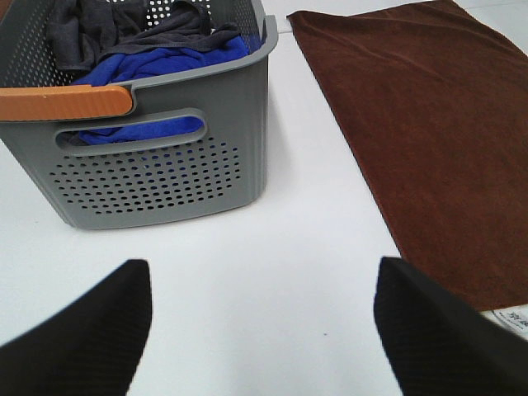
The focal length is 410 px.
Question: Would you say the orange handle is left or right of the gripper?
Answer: Left.

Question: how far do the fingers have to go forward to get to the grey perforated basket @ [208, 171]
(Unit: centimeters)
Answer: 27 centimeters.

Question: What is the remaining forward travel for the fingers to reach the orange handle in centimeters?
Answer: 19 centimeters.

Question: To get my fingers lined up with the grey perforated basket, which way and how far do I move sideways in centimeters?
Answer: Left by 5 centimeters.

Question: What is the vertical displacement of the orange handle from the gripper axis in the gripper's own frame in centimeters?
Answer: Up by 2 centimeters.

